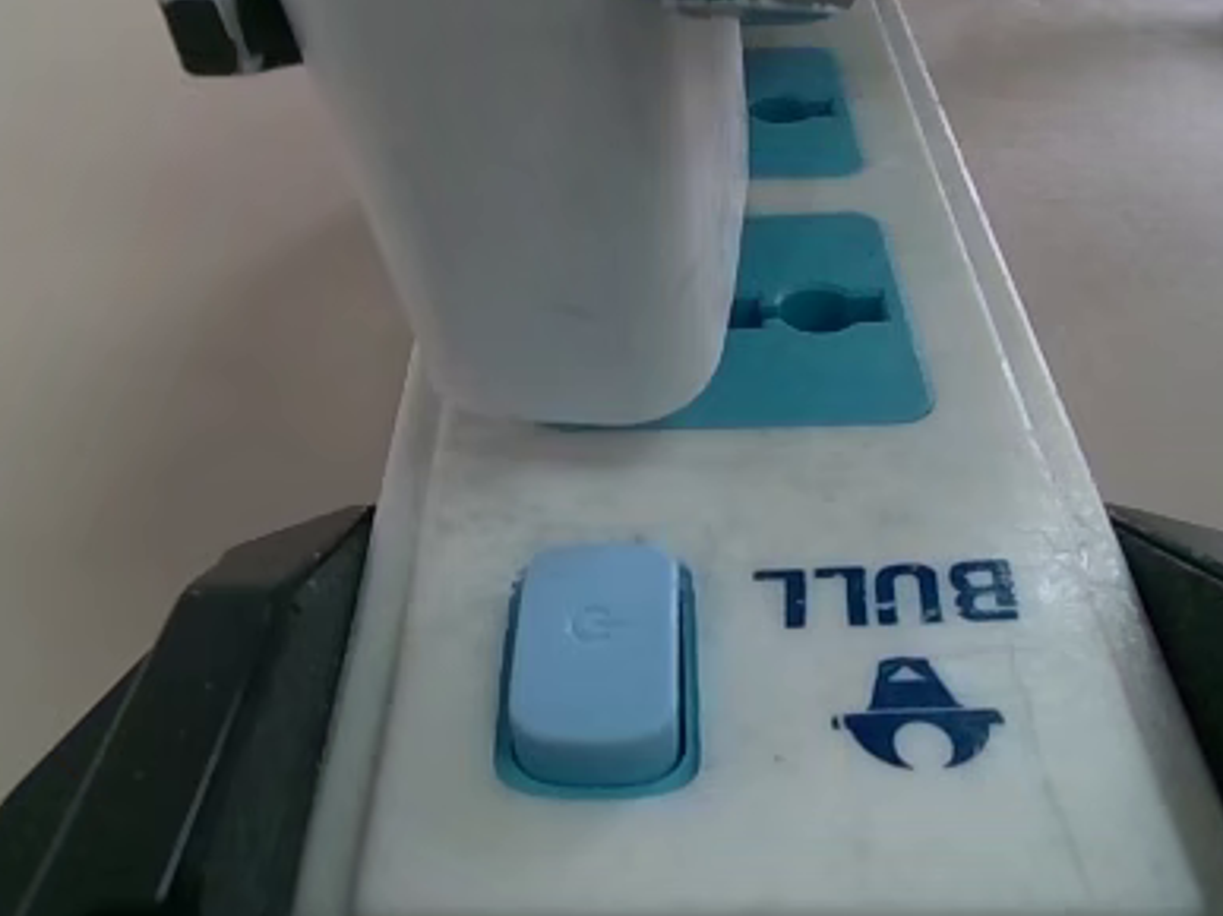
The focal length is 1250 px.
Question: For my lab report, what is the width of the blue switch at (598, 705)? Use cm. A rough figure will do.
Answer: 1 cm

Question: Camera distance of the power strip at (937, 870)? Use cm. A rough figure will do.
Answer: 7 cm

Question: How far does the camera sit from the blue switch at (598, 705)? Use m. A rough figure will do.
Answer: 0.08 m

